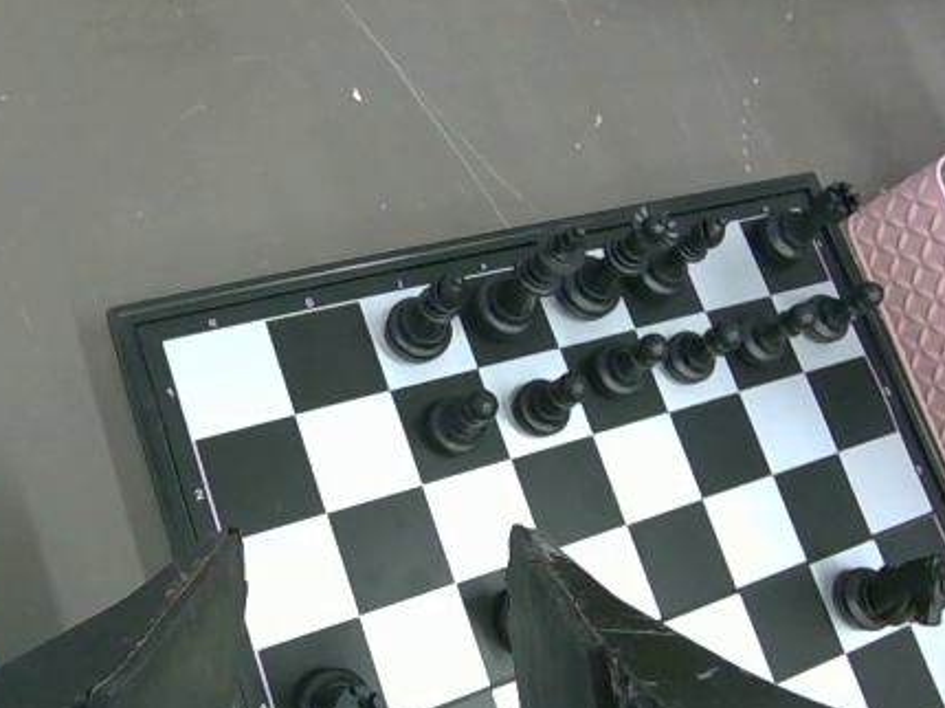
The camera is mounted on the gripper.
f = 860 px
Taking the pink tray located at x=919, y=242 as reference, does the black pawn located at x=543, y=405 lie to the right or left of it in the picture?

left

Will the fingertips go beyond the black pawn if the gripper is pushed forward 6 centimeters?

no

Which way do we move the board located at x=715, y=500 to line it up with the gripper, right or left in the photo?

left

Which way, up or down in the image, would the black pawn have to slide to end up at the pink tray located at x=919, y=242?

up

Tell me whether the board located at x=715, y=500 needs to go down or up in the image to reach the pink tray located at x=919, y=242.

up

